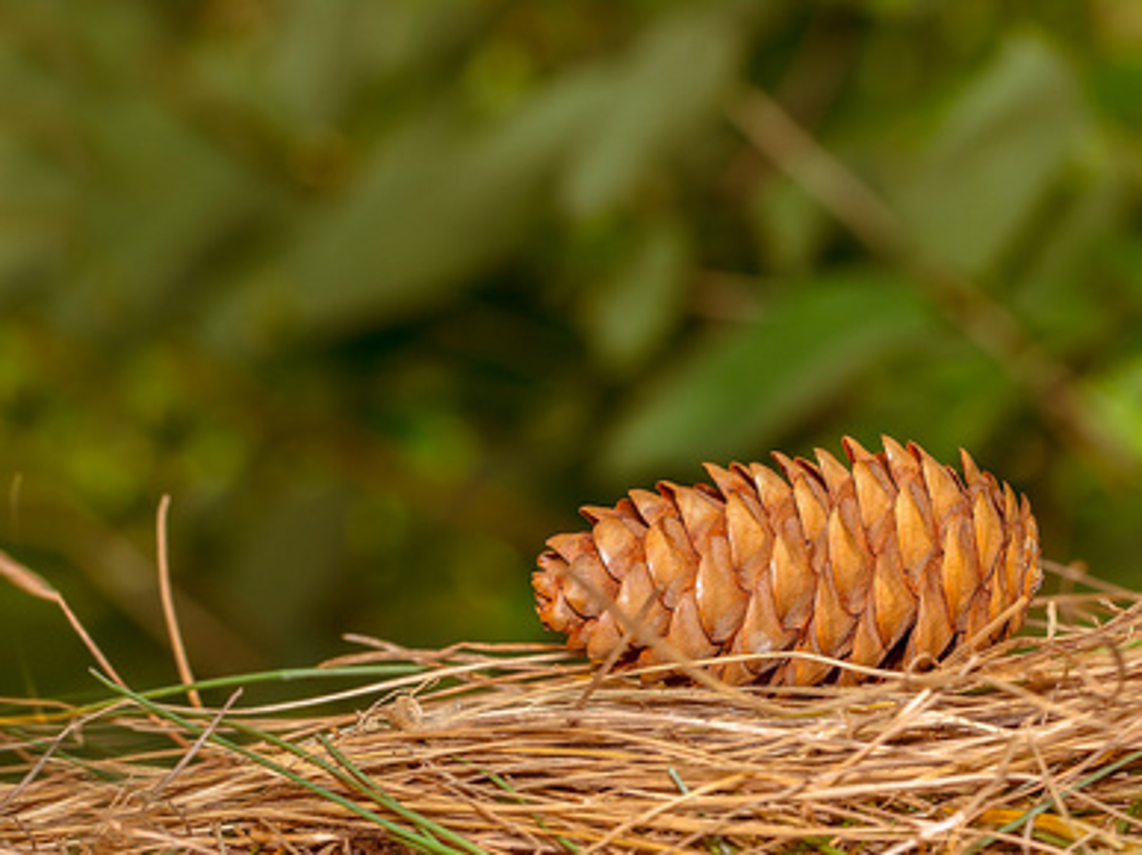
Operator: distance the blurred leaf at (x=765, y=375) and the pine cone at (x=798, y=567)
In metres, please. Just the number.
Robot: 0.209
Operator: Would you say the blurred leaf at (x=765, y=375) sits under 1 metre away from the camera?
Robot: Yes.
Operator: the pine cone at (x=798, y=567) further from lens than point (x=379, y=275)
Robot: No.
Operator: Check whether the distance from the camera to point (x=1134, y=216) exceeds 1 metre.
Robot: No.
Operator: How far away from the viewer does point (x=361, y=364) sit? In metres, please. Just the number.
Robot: 0.679
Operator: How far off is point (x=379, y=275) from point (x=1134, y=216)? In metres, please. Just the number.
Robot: 0.220
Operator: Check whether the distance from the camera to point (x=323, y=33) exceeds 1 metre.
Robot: No.
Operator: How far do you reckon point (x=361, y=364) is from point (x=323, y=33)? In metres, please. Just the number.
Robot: 0.104
